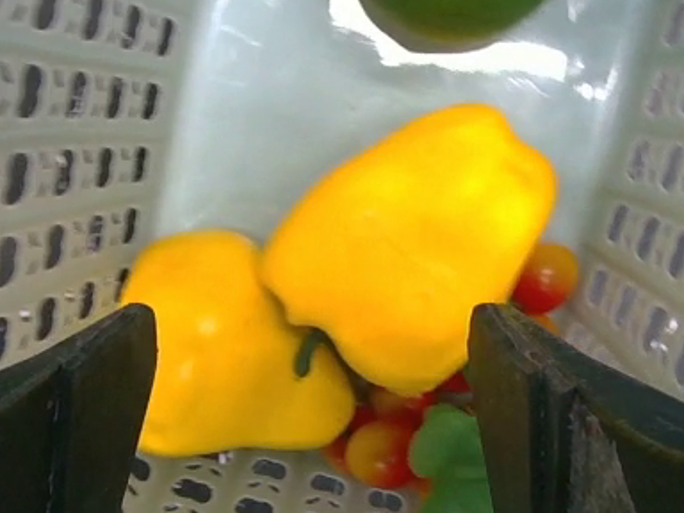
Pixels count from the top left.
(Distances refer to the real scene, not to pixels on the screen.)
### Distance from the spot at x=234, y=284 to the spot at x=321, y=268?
approx. 3.3 cm

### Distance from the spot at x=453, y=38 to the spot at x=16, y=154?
approx. 13.1 cm

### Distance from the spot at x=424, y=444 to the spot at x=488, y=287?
approx. 4.8 cm

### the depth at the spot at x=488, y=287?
approx. 20.0 cm

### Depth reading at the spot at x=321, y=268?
approx. 19.7 cm

